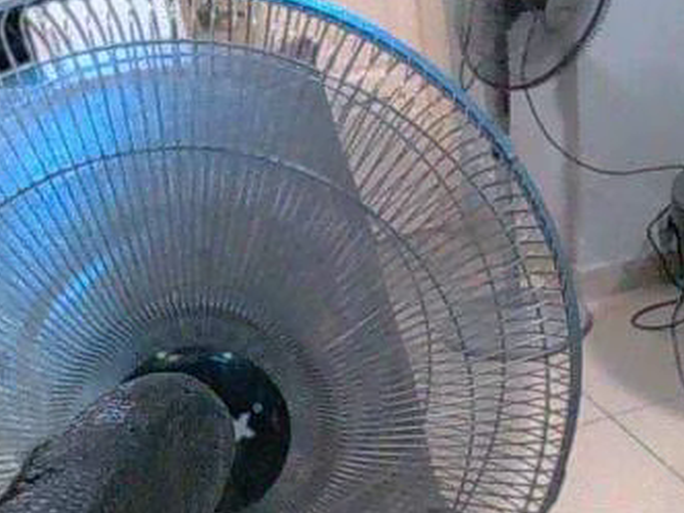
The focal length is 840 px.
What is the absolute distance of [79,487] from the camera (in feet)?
0.235

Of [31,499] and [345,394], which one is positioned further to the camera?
[345,394]

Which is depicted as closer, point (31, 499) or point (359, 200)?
point (31, 499)

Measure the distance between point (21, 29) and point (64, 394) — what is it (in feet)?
0.522

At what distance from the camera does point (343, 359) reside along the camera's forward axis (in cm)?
41.8

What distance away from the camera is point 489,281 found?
41.9cm

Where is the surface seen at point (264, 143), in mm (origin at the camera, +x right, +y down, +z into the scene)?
(-34, -50, 395)

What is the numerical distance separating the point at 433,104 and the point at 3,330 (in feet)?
0.729

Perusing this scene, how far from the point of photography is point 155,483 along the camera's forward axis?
0.258ft

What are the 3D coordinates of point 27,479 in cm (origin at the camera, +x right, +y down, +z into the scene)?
(-2.7, 2.0, 7.5)

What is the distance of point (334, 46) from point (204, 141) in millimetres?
72

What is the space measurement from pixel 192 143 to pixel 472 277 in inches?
5.78

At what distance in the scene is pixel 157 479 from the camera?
79mm

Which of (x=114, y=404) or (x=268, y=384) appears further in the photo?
(x=268, y=384)

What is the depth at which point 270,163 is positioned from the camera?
39.6 cm

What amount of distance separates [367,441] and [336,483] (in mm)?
27

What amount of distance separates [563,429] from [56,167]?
0.278m

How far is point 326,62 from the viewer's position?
1.295 ft

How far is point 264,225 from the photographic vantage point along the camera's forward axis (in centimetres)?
40.0

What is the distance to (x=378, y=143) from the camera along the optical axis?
0.405m

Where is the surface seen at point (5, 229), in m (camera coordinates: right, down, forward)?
(-0.147, -0.011, 0.387)
